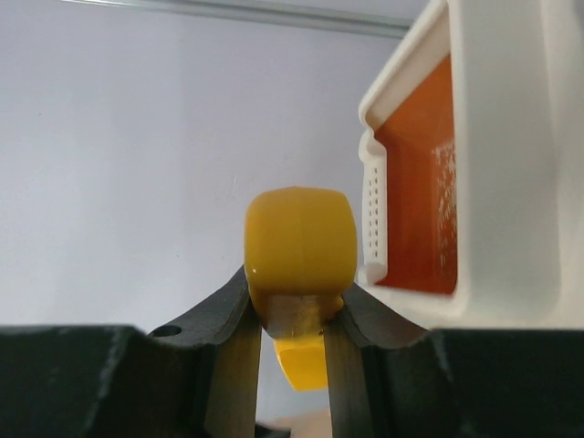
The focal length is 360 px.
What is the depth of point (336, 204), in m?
0.081
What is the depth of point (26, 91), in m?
0.661
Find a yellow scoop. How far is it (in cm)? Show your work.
Pixel: (301, 232)
Opposite edges: (249, 288), (346, 288)
Apparent size = 346 − 249 = 97 px
Actual size ≈ 2.2 cm
Distance from the camera = focal length × actual size / apparent size = 360 × 2.2 / 97 = 8.2 cm
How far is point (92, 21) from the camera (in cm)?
64.3
